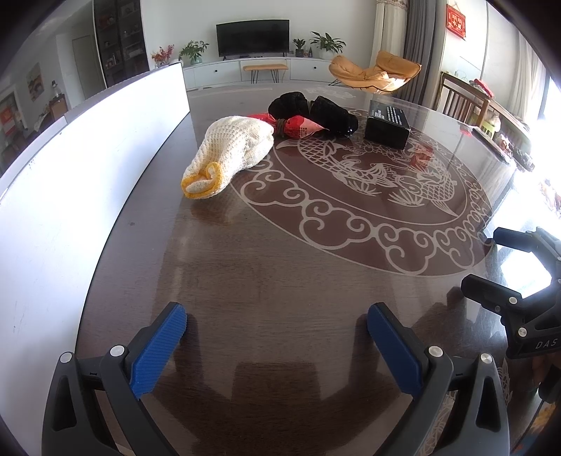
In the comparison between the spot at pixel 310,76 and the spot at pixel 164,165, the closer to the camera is the spot at pixel 164,165.
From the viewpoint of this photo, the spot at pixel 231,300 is 12 cm away.
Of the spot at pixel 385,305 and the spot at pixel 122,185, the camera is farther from the spot at pixel 122,185.
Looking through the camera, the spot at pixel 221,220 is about 16 cm away.
